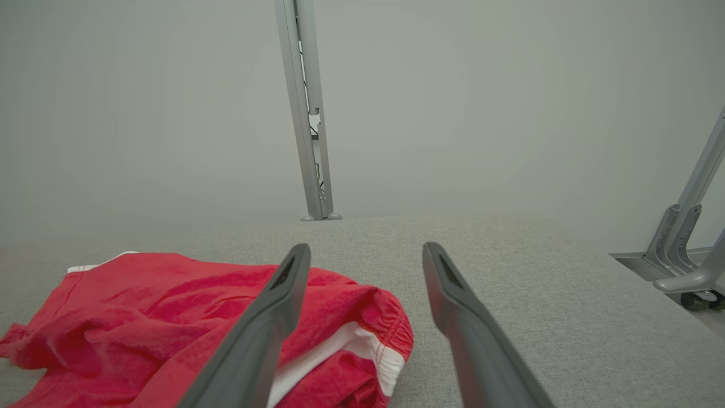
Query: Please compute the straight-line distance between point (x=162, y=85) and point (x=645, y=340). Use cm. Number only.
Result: 84.7
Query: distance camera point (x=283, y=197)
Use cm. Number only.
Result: 71.2
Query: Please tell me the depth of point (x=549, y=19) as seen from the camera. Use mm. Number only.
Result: 537
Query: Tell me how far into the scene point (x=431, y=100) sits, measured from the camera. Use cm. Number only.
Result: 61.2
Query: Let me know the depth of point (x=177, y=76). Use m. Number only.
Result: 0.576
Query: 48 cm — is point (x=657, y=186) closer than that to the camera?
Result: no
